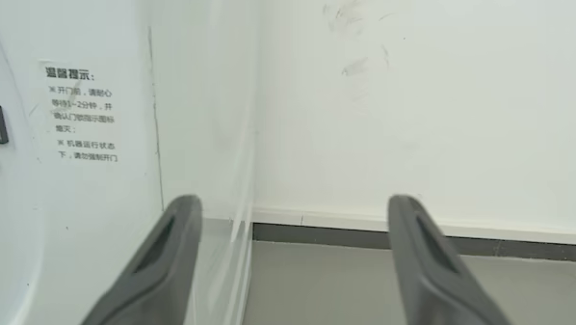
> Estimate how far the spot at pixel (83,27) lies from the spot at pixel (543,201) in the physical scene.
It's about 92 cm.
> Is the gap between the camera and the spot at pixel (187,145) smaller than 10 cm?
no
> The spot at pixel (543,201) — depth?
Looks like 91 cm.
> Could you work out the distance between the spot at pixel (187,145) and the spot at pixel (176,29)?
About 7 cm.
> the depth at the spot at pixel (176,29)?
It's 26 cm away.
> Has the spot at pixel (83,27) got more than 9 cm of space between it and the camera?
yes
